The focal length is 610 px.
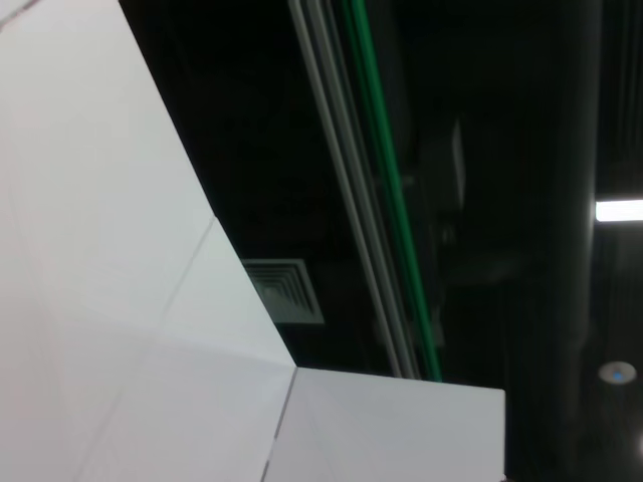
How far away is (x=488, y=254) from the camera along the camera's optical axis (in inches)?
122.63

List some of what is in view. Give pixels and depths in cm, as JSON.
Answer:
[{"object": "vent", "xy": [286, 290], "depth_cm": 344.1}, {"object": "strip light", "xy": [618, 210], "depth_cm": 272.1}]

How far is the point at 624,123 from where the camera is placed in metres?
2.401

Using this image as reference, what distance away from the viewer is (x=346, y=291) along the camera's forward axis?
3.294 meters

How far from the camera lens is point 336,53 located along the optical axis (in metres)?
2.303

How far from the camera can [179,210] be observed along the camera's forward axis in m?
0.876

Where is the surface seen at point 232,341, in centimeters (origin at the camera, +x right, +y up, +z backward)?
(-13.4, -15.9, -99.5)

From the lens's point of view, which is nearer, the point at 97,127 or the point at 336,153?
the point at 97,127

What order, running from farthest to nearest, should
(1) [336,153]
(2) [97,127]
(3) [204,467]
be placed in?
(1) [336,153] > (3) [204,467] > (2) [97,127]

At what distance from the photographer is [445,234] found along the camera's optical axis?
3078mm

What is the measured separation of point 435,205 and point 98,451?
2.418 meters

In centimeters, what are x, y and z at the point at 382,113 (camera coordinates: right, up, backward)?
(27.6, 53.5, -251.2)

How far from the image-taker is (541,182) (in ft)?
8.777

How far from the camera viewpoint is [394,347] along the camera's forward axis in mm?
3315

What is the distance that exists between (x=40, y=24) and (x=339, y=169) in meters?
2.000

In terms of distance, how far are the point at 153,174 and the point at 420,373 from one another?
2971 mm

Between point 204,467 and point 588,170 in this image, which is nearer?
point 204,467

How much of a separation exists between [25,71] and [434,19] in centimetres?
186.9
